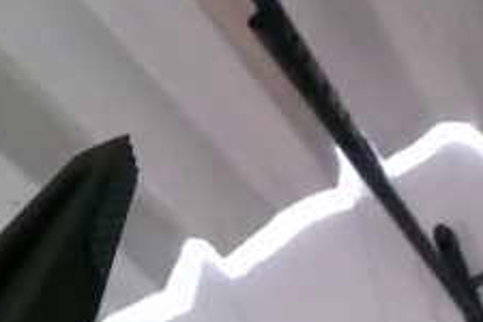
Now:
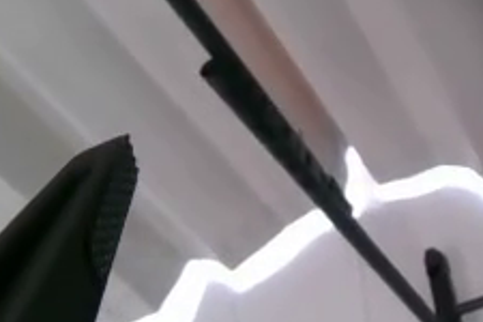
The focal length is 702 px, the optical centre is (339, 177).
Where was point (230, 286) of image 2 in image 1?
[225, 273]
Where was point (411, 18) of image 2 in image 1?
out of view
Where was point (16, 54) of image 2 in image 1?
[8, 42]
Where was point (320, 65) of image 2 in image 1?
[322, 41]
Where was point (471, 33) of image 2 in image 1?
[472, 0]
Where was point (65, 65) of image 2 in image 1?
[59, 52]
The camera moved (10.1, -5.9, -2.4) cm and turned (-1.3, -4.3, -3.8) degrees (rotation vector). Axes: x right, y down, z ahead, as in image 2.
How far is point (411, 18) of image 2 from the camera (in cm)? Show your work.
Same point in image 1: out of view, so can't triangulate
Depth by eye ≈ 104.2 cm
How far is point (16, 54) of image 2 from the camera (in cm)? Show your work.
Same point in image 1: (8, 42)
Lens distortion: small
Corrected for the turn = (8, 42) rotated by (1.3, 4.3, 3.8) degrees = (79, 10)
Disparity in x = 79 - 16 = 63 px
Pixels from centre = 79 - 339 = -260 px
Depth = (focal length · move right - pixels from centre · move ahead) / disparity = (702 · 10.1 - (-260) · (-2.4)) / 63 = (7090.2 - 624) / 63 = 6466.2 / 63 = 102.6 cm
